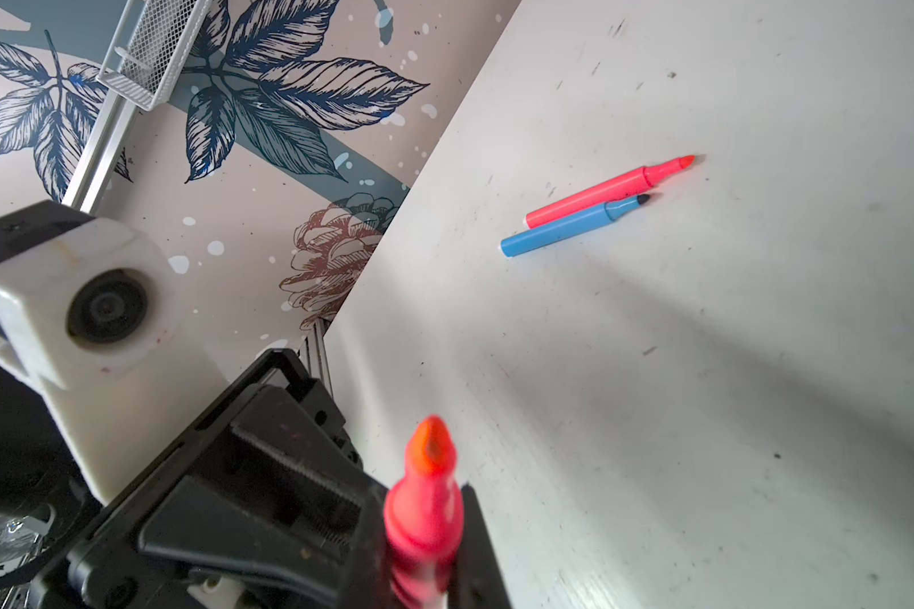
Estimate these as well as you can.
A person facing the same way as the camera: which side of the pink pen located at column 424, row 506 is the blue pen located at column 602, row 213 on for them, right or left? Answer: right
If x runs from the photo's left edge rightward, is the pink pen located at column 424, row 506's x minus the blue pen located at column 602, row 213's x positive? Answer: no
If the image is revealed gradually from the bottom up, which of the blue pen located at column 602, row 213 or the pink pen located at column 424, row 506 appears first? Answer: the pink pen
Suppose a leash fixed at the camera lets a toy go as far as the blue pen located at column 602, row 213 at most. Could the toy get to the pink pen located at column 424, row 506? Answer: yes
